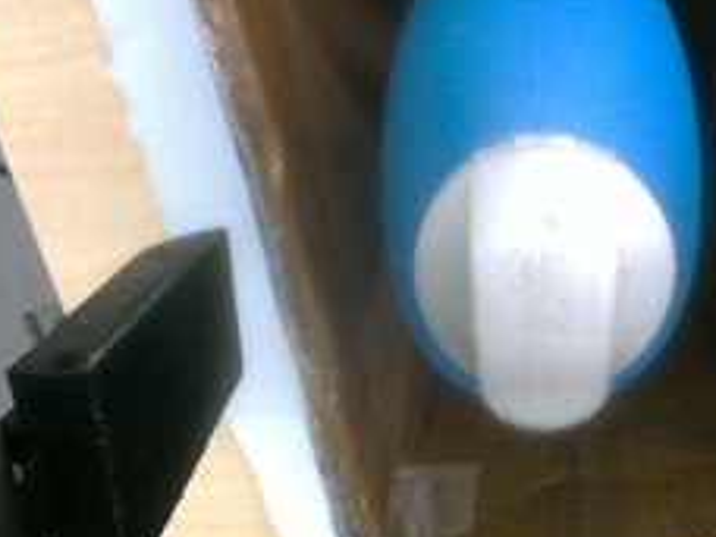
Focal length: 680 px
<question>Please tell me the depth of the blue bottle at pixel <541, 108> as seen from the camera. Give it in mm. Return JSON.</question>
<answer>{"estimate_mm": 93}</answer>
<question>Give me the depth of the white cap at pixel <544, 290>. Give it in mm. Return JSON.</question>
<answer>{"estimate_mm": 77}</answer>
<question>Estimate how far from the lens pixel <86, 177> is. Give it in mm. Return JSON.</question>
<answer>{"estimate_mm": 340}</answer>
